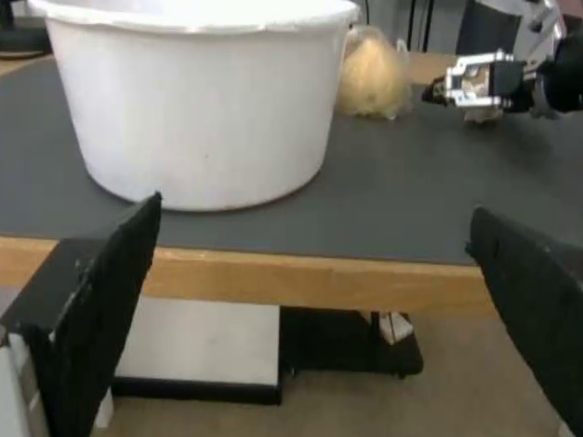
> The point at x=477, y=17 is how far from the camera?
2.168 meters
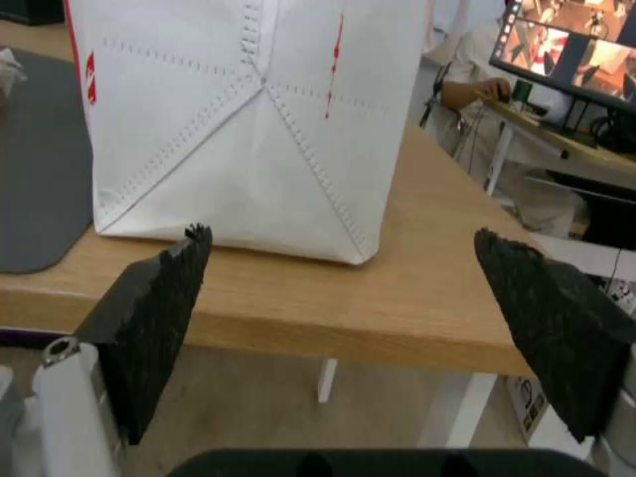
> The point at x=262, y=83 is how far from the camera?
0.194 meters
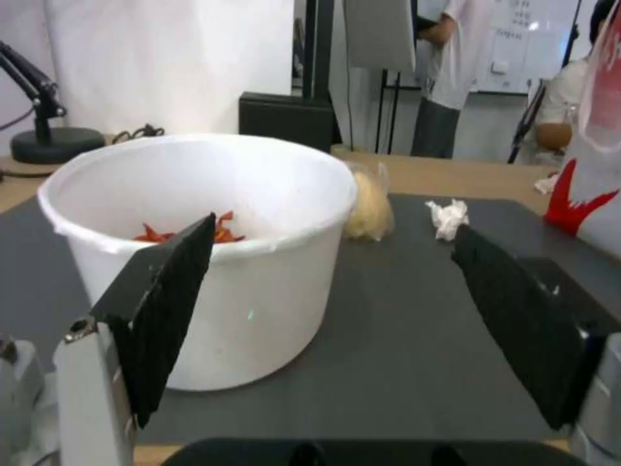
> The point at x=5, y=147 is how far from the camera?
0.715 meters
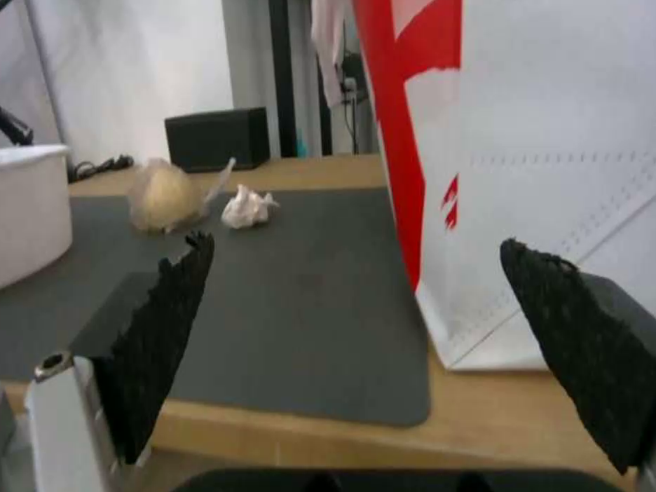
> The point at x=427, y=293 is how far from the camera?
0.213 meters
